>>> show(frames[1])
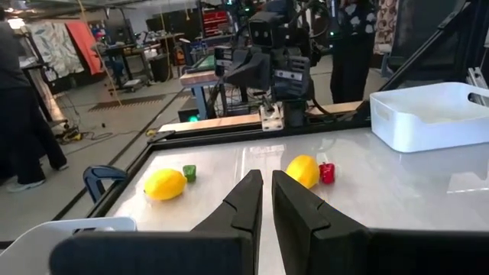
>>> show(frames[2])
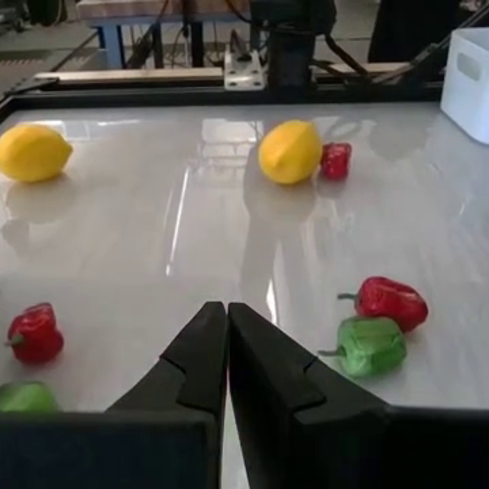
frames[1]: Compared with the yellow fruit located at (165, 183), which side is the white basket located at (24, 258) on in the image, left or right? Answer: left
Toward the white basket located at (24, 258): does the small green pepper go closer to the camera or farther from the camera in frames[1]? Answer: closer
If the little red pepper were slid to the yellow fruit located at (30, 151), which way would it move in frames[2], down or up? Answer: up
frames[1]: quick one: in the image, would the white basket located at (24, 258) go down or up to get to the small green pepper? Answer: up
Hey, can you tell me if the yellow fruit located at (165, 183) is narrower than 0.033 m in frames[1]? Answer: no
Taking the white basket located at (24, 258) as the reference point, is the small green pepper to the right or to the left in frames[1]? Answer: right
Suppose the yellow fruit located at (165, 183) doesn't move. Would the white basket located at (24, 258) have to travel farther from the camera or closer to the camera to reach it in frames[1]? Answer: farther
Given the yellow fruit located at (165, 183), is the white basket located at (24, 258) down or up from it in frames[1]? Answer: down
